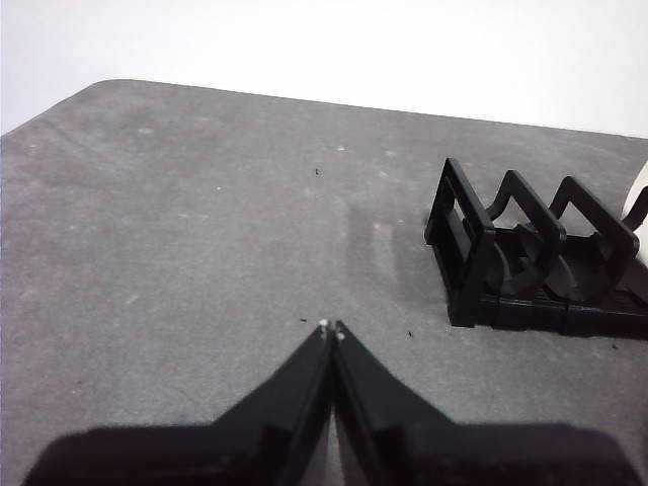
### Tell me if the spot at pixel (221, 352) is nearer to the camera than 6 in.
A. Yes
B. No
B. No

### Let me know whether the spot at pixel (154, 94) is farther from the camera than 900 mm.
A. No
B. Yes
A. No

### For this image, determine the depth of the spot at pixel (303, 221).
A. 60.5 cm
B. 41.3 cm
B. 41.3 cm

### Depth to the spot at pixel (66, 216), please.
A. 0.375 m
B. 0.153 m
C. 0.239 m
A. 0.375 m

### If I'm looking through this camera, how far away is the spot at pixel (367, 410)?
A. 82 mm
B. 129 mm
A. 82 mm

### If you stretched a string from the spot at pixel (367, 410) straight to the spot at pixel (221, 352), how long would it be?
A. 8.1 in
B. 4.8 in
A. 8.1 in

